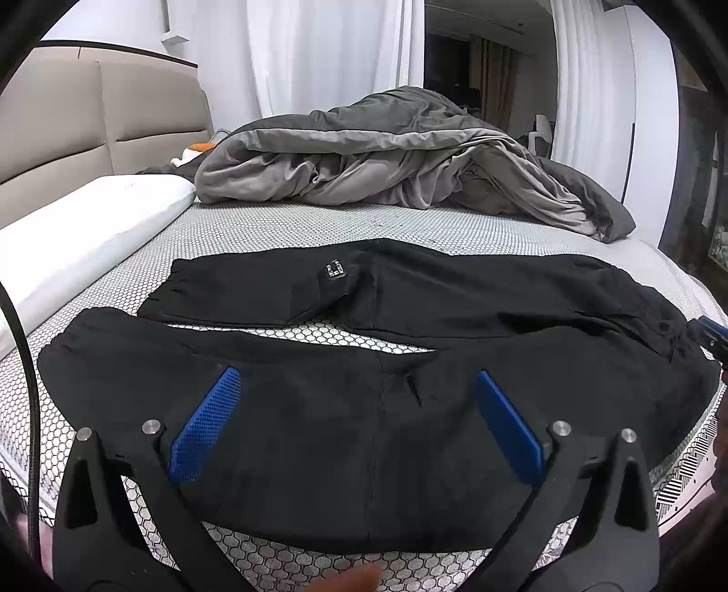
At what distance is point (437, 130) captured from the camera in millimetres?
537

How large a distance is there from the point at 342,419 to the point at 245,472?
6.9 cm

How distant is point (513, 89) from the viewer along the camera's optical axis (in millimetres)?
2891

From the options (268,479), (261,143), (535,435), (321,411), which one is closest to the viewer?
(535,435)

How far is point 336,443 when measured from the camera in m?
0.146

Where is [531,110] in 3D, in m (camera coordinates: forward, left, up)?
(2.833, -2.446, 2.558)

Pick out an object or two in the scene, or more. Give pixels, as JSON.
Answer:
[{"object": "rumpled grey duvet", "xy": [400, 168]}, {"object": "honeycomb-patterned mattress", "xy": [282, 227]}, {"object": "white pillow", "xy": [91, 227]}]

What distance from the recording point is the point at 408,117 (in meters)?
0.528

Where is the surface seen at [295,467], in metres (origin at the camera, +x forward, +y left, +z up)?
(0.129, 0.034, -0.095)

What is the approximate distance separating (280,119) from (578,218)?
846mm

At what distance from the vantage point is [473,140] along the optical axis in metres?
0.553

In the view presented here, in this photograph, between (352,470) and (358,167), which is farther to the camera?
(358,167)

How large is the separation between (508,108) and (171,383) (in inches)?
180.99

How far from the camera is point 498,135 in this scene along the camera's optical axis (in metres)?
0.539

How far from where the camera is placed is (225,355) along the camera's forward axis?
200mm

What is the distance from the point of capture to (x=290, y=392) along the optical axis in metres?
0.177

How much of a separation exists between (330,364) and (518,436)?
0.153m

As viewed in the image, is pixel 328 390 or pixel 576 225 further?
pixel 576 225
